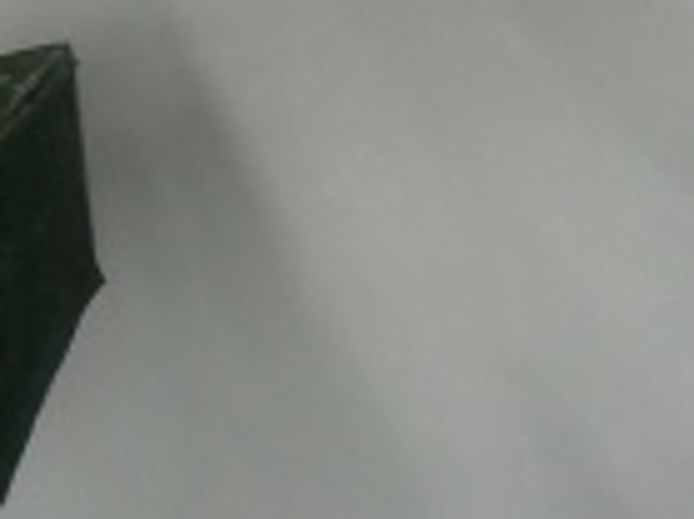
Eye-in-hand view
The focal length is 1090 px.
Find which of the point at (257, 341) and the point at (451, 416) lies farther from the camera. Answer: The point at (257, 341) is the more distant one.
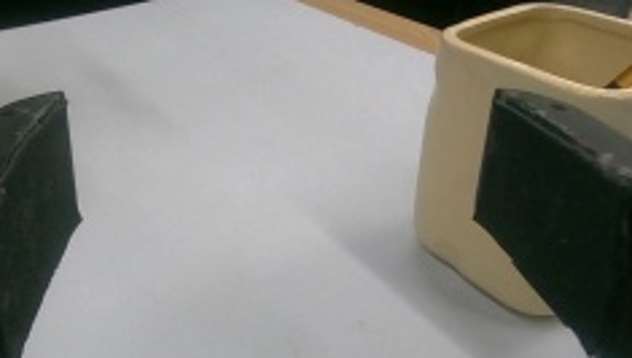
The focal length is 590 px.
Find which of the point at (576, 348) and the point at (246, 22) lies farther from the camera. Answer: The point at (246, 22) is the more distant one.
